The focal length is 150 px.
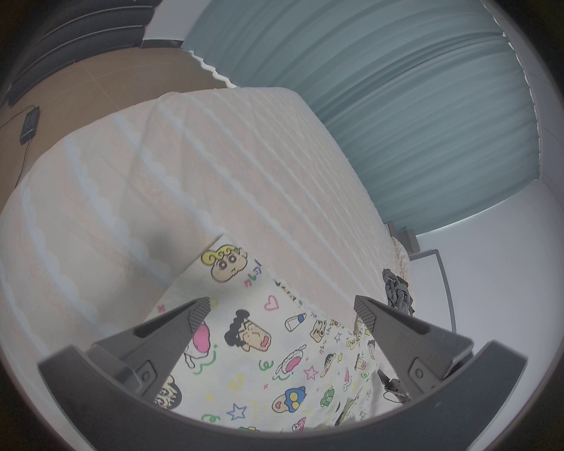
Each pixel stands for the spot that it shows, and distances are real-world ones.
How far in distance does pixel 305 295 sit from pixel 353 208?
0.51 metres

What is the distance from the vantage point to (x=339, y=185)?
0.58m

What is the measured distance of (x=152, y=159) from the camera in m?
0.14

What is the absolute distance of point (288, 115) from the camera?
1.640 ft

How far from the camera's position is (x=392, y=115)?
859mm

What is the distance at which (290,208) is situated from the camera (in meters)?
0.30

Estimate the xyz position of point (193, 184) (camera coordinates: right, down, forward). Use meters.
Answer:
(-0.114, -0.053, 0.179)

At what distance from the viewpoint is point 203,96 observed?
237 mm

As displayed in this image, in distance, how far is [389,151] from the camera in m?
1.06

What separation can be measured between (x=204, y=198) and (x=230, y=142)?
133 mm

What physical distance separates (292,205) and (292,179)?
0.08 m

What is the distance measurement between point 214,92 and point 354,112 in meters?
1.16

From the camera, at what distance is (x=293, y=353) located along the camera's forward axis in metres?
0.19

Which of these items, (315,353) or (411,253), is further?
(411,253)

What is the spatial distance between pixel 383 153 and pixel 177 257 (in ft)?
5.03

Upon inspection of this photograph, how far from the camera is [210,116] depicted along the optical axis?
23.3cm

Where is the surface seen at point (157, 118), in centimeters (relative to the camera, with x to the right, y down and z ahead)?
(-18.5, -16.0, 15.8)

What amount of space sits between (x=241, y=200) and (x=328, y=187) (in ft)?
1.14

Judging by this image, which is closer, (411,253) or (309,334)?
(309,334)

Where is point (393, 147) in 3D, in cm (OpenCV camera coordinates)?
(95.8, -66.8, 102.8)

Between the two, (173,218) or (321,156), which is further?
(321,156)

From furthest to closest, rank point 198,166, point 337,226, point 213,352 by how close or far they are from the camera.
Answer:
point 337,226 → point 198,166 → point 213,352

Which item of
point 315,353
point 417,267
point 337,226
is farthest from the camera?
point 417,267
